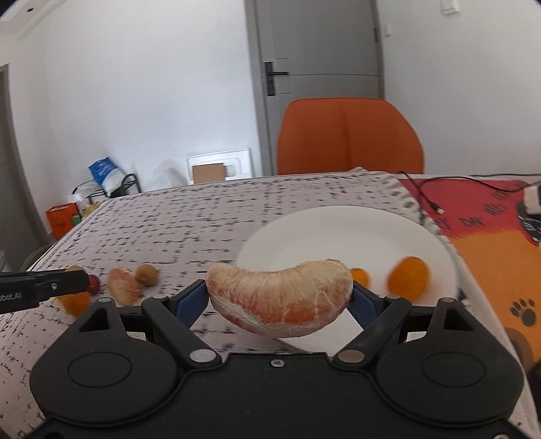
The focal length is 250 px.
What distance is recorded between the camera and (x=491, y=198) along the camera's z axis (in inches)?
14.96

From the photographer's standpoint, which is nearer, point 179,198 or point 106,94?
point 179,198

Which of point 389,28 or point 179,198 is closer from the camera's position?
point 179,198

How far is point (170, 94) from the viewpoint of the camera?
1.484 metres

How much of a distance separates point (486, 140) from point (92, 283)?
43.45 inches

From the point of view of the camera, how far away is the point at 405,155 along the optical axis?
695 mm

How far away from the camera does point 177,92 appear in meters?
1.481

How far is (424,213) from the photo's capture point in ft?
1.053

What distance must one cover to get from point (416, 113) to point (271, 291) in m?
1.393

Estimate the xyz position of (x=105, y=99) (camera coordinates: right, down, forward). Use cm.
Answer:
(-135.2, -97.1, 145.5)

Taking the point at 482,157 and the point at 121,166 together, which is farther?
the point at 121,166

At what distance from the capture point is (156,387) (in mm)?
41

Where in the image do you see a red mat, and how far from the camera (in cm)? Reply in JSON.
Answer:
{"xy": [490, 216], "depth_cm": 32.3}

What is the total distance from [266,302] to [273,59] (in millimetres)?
1671

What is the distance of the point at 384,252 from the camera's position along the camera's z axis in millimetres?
258

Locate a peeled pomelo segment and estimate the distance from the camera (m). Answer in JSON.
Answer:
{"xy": [280, 297], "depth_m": 0.114}

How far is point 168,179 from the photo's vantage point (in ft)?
5.304

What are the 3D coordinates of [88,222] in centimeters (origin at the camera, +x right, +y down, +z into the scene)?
(-41.4, -0.3, 43.7)

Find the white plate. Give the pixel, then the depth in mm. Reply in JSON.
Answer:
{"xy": [338, 233], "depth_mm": 289}

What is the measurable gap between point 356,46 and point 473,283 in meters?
1.697
